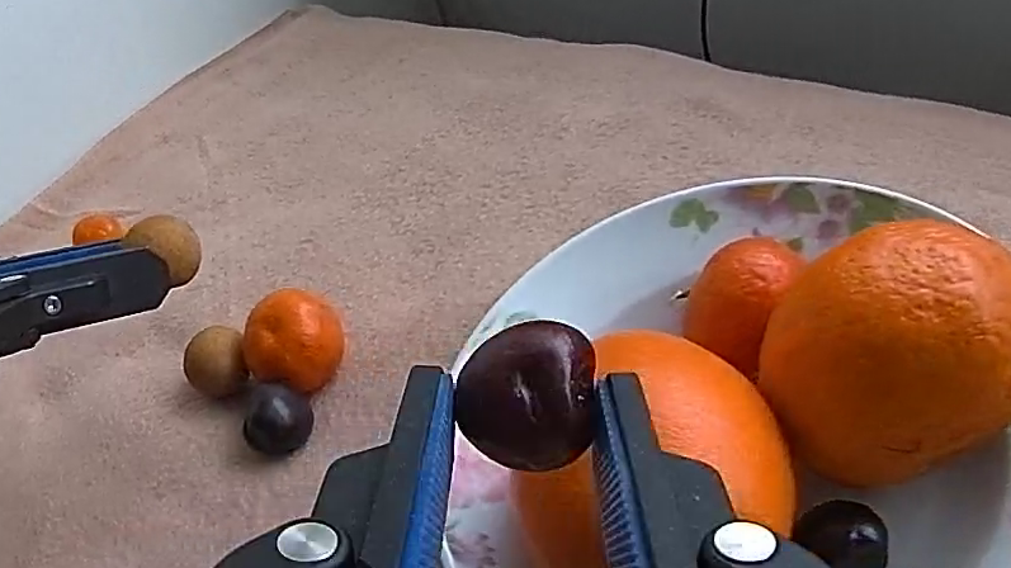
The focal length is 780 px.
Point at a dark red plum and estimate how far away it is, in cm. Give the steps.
Location: (525, 394)
Edge pixels: (523, 322), (526, 472)
Apparent size = sqrt((526 - 523)**2 + (472 - 322)**2) = 150 px
True size ~ 2.4 cm
Depth = focal length * true size / apparent size = 780 * 2.4 / 150 = 12.5 cm
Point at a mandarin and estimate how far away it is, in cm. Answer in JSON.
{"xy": [294, 337], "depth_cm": 25.6}
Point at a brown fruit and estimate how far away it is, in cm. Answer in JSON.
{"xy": [168, 246], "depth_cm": 22.1}
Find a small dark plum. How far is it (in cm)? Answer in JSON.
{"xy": [842, 538], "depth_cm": 15.5}
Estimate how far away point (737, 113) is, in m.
0.330
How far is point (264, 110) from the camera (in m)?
0.438
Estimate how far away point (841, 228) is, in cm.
23.3
